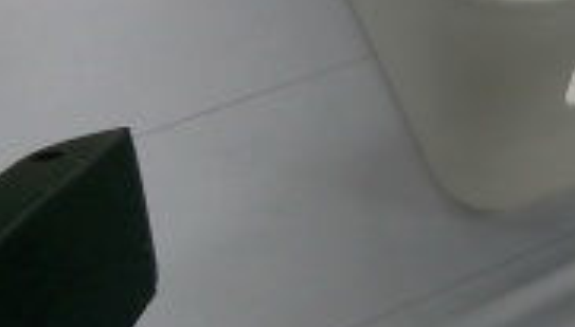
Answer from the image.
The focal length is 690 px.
the spot at pixel column 258, row 214 distance from viewpoint (mm) = 222
the spot at pixel column 281, row 182 distance from lens (mm) = 227
the spot at pixel column 360, row 195 z distance from camera (mm) = 218
the spot at pixel column 319, row 188 distance from lens (mm) = 223
estimated 3D distance, the spot at pixel column 509, row 239 to the spot at pixel column 360, row 195 (mm) = 49
the spot at pixel column 573, row 195 distance from viewpoint (mm) = 203
the spot at pixel column 446, row 185 camera distance (mm) = 203
